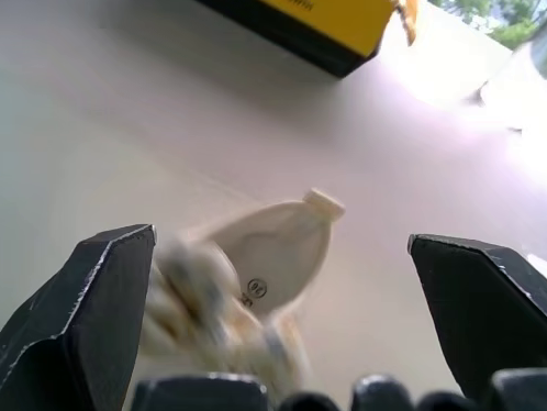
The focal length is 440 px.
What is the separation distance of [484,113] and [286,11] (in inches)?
9.24

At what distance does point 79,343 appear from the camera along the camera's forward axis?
0.191 feet

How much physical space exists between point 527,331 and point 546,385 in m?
0.01

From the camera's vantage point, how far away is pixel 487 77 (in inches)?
18.99

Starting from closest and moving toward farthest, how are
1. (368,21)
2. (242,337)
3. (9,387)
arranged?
(9,387) < (242,337) < (368,21)

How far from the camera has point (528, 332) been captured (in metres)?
0.07

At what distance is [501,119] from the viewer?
1.458 feet

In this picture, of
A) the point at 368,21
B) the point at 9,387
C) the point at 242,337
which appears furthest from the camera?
the point at 368,21

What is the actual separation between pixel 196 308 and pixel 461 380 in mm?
87

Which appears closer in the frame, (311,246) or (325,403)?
(325,403)

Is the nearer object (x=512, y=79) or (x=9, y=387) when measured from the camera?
(x=9, y=387)

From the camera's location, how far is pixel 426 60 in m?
0.45

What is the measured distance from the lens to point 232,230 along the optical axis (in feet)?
0.56

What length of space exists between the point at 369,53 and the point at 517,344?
0.31 m

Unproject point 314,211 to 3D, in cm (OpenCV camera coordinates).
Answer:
(1.8, 0.3, 19.1)

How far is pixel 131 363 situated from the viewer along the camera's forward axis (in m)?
0.08

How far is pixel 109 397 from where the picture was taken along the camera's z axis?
0.219 feet

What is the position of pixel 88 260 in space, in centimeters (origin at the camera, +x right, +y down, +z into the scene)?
(-3.1, 0.9, 7.2)

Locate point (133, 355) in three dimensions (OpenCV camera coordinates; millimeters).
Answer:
(-27, 28, 80)

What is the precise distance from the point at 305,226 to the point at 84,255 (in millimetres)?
125

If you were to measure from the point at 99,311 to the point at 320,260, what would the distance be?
0.444ft

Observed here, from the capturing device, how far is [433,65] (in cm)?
45.2

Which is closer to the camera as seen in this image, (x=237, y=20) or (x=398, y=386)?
(x=398, y=386)
